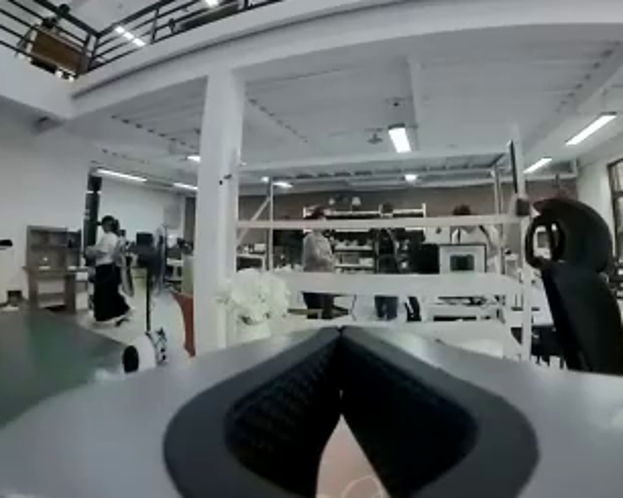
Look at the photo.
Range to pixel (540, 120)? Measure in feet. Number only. 11.1
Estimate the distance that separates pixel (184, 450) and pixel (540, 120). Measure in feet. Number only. 16.3
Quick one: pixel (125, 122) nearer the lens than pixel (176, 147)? Yep.
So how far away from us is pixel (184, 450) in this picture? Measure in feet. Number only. 0.4
